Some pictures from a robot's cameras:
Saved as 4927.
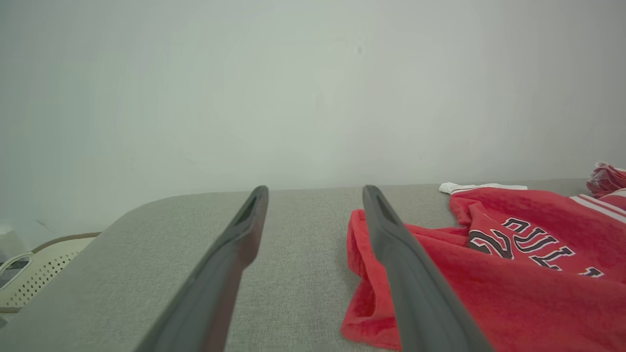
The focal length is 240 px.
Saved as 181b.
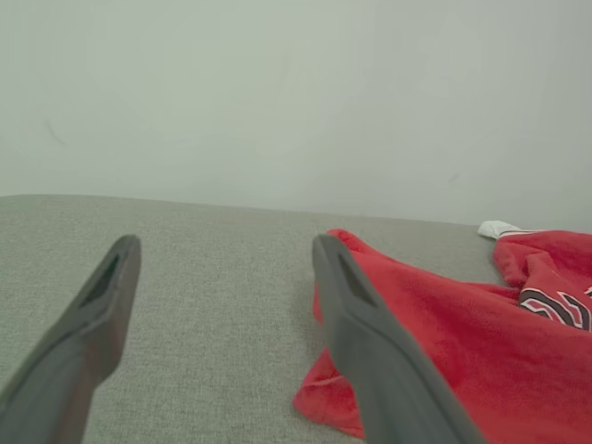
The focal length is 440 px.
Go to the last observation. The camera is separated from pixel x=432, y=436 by 6.4 centimetres.
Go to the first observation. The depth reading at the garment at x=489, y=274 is 19.6 centimetres.
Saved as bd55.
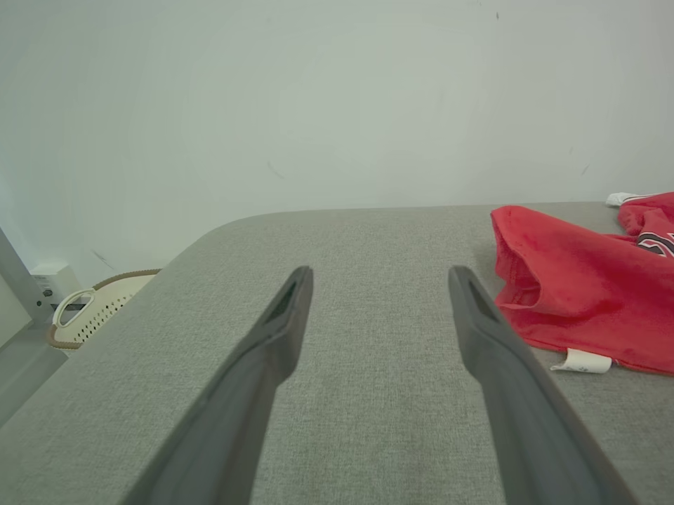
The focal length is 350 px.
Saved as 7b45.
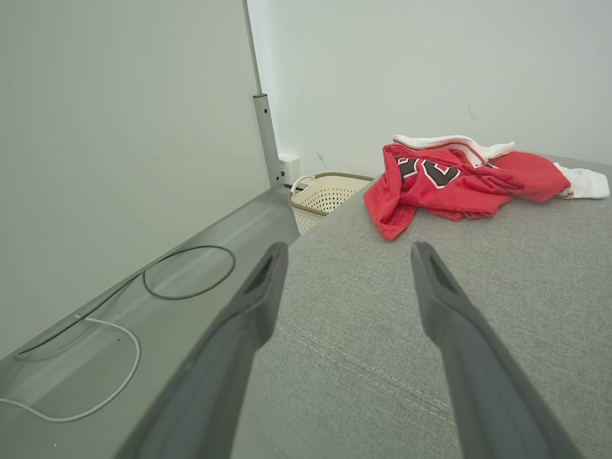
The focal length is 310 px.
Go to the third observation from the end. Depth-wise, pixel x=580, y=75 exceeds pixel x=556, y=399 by 35.7 centimetres.
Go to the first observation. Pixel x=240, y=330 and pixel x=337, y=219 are 17.2 centimetres apart.
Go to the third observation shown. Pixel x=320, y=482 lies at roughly 17.5 centimetres from the camera.
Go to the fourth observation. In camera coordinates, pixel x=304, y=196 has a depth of 94.5 centimetres.
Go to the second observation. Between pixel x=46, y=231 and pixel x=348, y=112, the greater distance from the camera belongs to pixel x=348, y=112.
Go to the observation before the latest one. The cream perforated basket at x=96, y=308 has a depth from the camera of 75.3 centimetres.
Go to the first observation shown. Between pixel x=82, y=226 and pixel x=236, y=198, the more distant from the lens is pixel x=82, y=226.
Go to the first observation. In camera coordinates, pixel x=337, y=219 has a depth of 32.1 centimetres.
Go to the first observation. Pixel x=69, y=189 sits 54.0 centimetres from the camera.
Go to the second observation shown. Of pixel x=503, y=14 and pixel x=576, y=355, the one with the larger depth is pixel x=503, y=14.
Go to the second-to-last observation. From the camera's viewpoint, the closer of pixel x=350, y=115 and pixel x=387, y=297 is pixel x=387, y=297.
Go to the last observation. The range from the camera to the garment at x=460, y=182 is 30.5 centimetres.
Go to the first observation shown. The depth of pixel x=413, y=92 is 51.3 centimetres.
